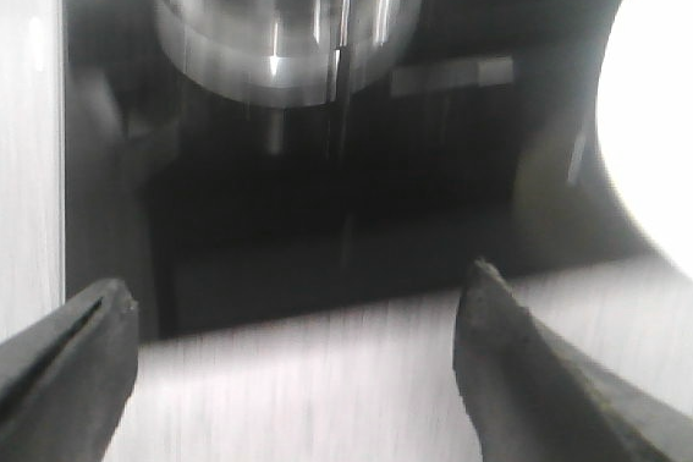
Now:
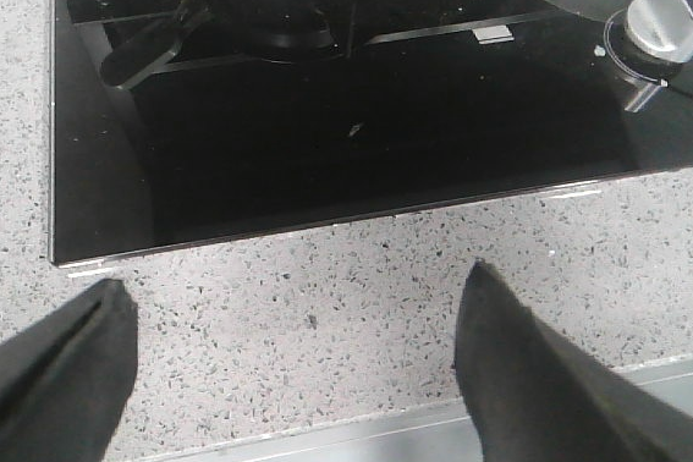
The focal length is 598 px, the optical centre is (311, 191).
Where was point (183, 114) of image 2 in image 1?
[186, 202]
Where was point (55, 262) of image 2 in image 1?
hidden
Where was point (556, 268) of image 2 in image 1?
hidden
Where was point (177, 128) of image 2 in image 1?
[180, 217]
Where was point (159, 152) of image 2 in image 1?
[163, 240]
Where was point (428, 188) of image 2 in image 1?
[418, 275]
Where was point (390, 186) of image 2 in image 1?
[382, 273]
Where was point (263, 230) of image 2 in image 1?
[262, 318]
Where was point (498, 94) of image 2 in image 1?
[483, 179]
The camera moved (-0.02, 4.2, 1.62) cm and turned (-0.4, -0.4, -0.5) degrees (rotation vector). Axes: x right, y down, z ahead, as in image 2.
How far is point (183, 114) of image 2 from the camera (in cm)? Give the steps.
In image 1: (186, 202)
Lens distortion: small
Corrected for the turn = (186, 202) rotated by (0.4, 0.4, 0.5) degrees = (190, 197)
Shift in y = 197 - 114 = 83 px
Pixels from centre = 197 - 191 = 6 px
Depth = (focal length * move down - pixels from centre * move ahead) / shift = (598 * 4.2 - 6 * 1.62) / 83 = (2511.6 - 9.72) / 83 = 2501.88 / 83 = 30.1 cm
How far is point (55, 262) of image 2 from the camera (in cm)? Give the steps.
In image 1: hidden, so can't triangulate
Depth by eye ≈ 26.9 cm
